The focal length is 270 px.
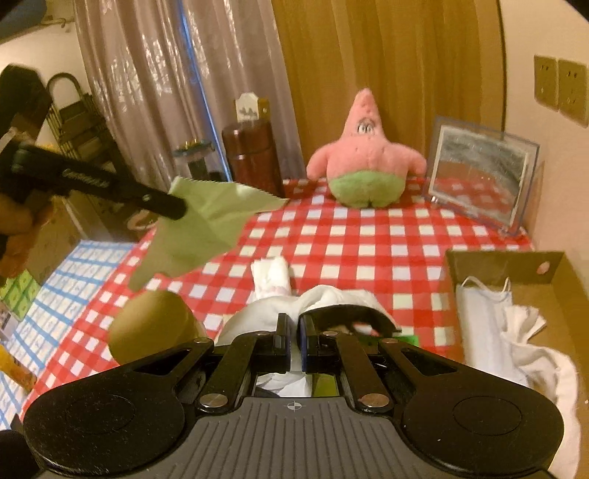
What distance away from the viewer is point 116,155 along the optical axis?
6.236 ft

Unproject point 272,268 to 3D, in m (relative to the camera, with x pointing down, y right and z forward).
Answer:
(0.020, -0.032, 0.423)

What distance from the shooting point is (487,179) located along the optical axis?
39.8 centimetres

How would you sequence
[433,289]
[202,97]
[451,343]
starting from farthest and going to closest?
[202,97] → [433,289] → [451,343]

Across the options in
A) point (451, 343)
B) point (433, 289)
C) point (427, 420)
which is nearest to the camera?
point (427, 420)

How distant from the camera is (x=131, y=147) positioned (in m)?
1.827

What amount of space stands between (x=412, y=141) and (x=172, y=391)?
65.8cm

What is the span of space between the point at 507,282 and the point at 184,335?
0.404 meters

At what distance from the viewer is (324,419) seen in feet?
0.162

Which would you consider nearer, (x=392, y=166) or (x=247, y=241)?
(x=392, y=166)

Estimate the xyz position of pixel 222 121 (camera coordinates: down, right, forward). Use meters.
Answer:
(-0.824, -0.440, 1.524)

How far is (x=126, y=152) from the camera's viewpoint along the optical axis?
1.881 metres

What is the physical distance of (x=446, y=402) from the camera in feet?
0.165

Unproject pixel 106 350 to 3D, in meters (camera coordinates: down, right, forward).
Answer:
(0.161, -0.314, 0.367)

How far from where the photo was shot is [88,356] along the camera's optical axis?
359mm

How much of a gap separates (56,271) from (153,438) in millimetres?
1793

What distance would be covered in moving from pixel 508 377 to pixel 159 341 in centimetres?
35.5

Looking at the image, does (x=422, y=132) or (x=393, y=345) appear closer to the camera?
(x=393, y=345)

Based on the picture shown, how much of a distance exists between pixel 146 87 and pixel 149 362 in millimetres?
2054

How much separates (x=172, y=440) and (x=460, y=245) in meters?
0.484

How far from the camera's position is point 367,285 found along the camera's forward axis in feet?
1.278

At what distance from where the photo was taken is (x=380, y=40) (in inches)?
16.80
